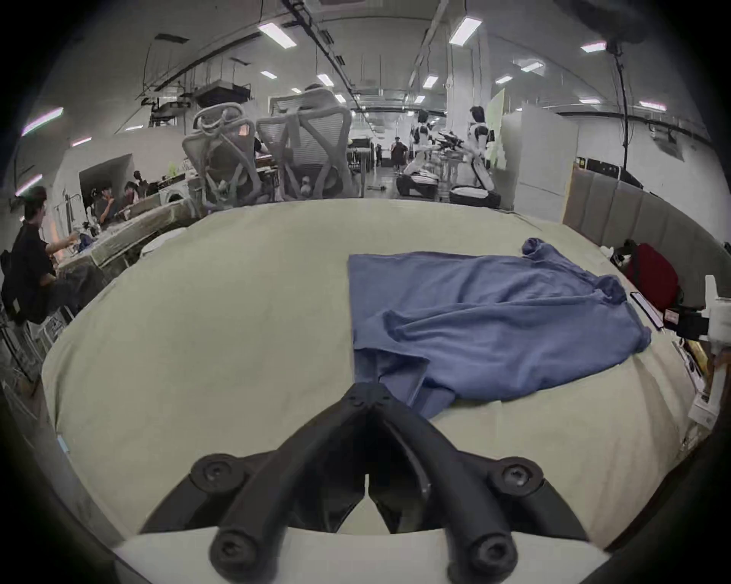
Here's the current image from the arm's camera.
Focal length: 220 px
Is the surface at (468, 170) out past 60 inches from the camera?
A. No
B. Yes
B

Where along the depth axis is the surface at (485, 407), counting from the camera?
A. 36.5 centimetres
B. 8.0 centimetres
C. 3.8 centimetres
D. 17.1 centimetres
D

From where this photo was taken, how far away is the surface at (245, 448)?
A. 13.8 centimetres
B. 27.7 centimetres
A

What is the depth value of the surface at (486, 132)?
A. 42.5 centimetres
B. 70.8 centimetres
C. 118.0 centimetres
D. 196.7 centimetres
D

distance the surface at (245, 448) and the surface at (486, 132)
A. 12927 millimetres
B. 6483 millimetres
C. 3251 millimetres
C

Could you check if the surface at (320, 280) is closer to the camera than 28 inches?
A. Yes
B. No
A

